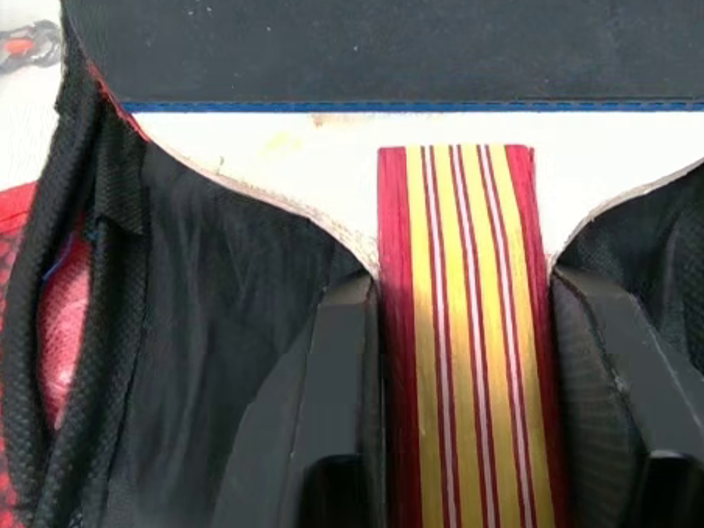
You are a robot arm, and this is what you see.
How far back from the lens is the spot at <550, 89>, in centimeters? 10.2 cm.
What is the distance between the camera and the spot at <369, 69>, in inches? 4.1 in.
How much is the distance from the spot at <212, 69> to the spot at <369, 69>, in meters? 0.027 m.
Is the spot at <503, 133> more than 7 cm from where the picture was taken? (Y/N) Y.
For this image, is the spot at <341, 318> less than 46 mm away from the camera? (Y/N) N.
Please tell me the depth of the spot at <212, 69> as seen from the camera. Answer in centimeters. 10.4 cm.
